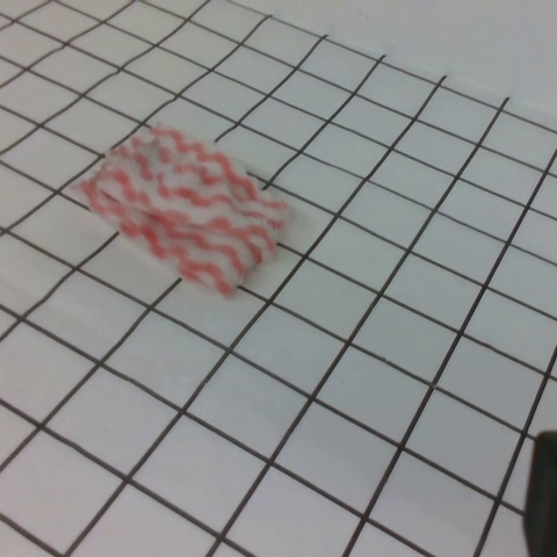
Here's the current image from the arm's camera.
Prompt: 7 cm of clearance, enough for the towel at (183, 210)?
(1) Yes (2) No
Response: 2

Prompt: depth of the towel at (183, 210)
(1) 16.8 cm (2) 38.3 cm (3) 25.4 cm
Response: 2

